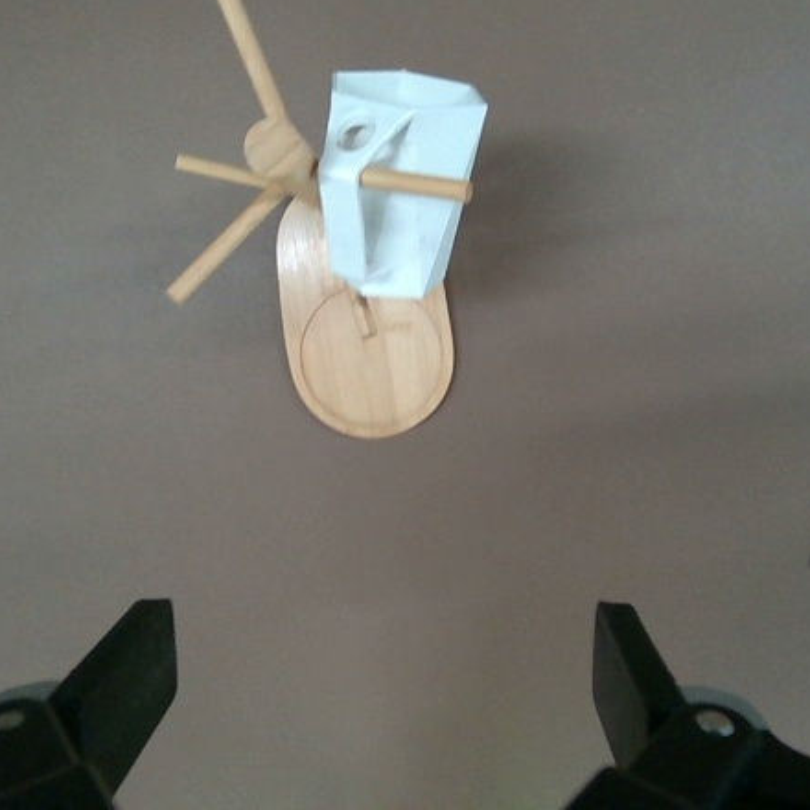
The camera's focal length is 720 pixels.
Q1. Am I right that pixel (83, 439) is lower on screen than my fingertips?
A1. no

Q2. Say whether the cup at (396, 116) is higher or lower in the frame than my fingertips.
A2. higher

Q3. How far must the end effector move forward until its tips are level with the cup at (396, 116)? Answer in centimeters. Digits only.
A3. 18.6

